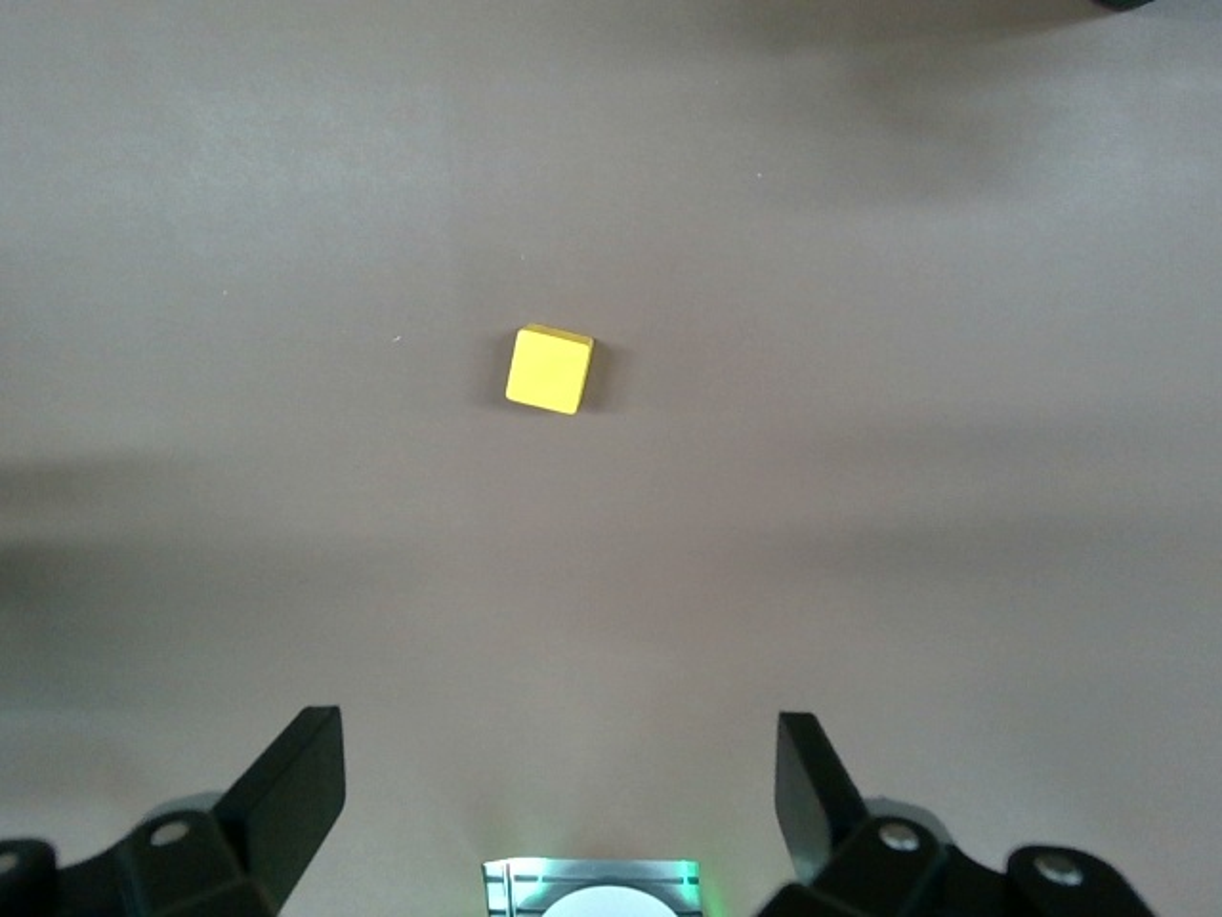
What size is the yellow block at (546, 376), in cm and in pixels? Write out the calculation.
True span ≈ 5.5 cm
Edge pixels: (540, 408), (557, 329)
Span in pixels = √((557 - 540)² + (408 - 329)²) = 81 px
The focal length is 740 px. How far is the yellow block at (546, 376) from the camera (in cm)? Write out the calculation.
Depth = focal length · true span / span in pixels = 740 · 5.5 / 81 = 50.2 cm
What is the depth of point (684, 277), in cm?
53.3
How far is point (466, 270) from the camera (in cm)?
53.6
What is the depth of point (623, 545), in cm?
59.1
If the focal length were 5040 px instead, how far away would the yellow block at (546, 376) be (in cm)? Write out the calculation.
Depth = focal length · true span / span in pixels = 5040 · 5.5 / 81 = 342.2 cm
